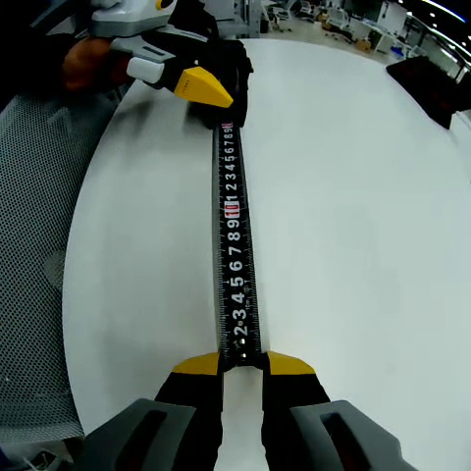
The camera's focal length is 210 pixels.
Hey, how wide's the tape measure @ (235, 287), in mm?
22 mm
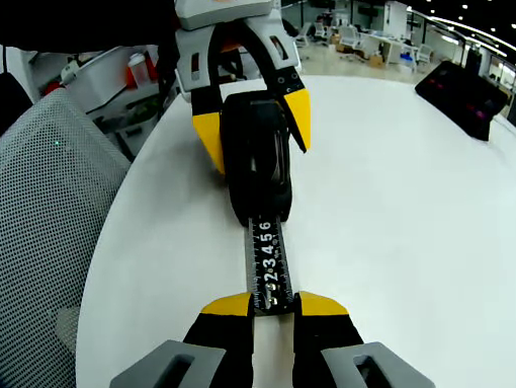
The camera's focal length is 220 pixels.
Hey, how wide's the numbered blade @ (270, 288)?
[1] 48 mm
[2] 24 mm
[2]
